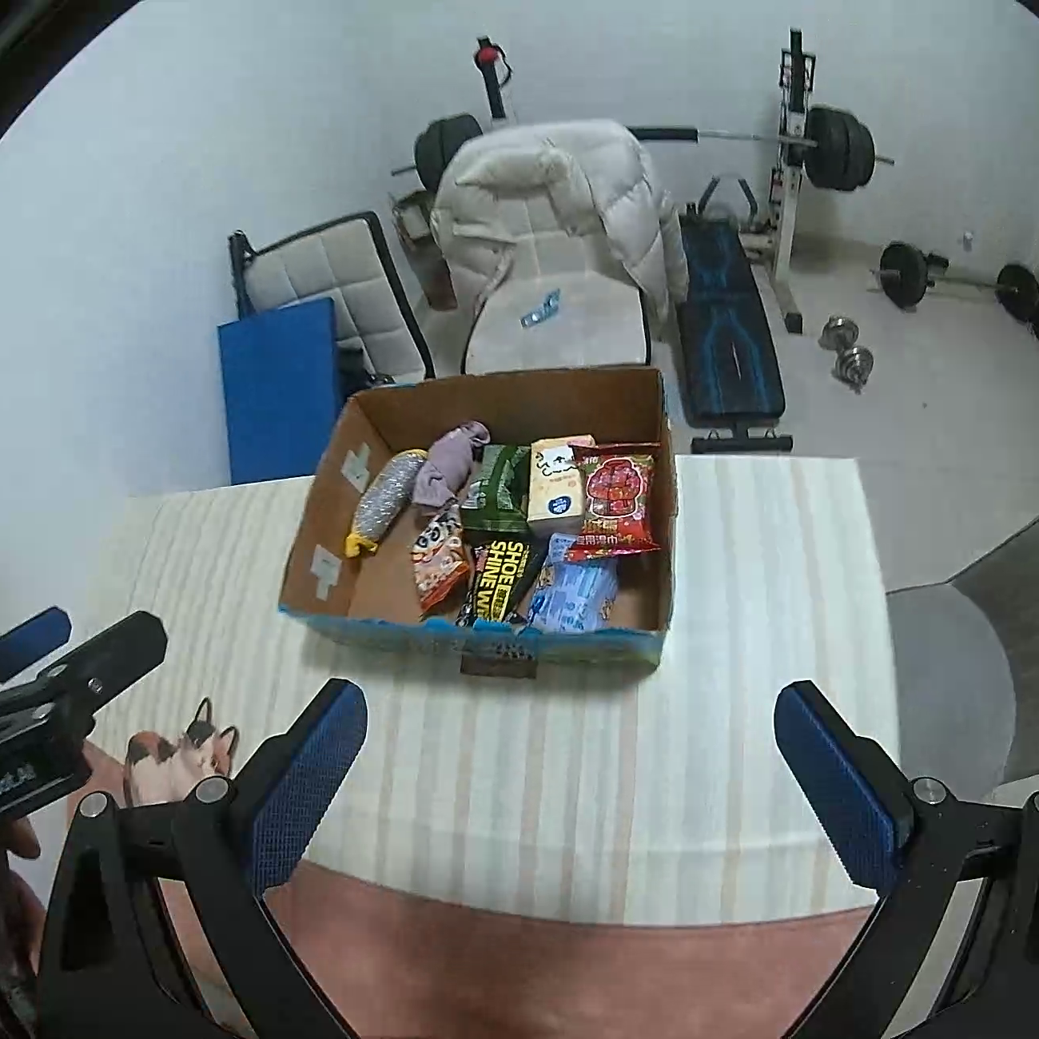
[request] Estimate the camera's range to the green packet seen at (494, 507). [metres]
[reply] 0.445
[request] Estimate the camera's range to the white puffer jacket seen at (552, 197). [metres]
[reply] 0.943
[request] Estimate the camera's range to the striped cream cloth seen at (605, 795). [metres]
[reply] 0.362
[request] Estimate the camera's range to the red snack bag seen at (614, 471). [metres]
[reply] 0.410
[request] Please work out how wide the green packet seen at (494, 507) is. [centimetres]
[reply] 5.6
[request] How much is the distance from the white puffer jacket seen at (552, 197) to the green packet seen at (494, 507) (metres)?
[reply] 0.913
